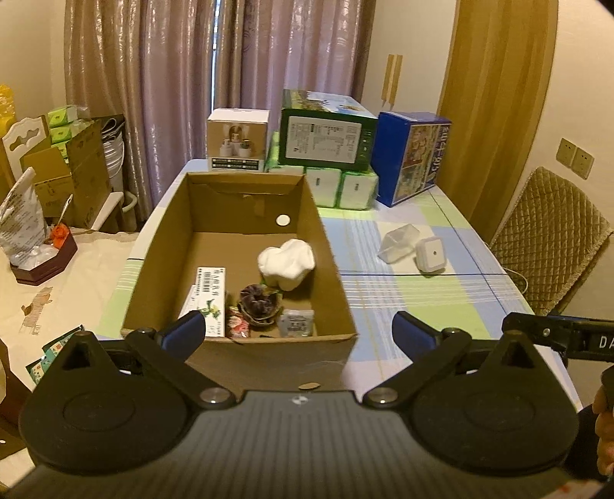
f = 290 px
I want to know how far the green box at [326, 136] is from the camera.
~57.2 centimeters
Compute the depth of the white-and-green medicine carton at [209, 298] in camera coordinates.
~34.6 centimeters
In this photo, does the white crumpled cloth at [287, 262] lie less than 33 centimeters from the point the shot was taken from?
no
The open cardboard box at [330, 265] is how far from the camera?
~32.8 centimeters
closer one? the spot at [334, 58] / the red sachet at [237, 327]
the red sachet at [237, 327]
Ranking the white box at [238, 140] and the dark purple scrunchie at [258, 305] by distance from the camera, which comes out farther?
the white box
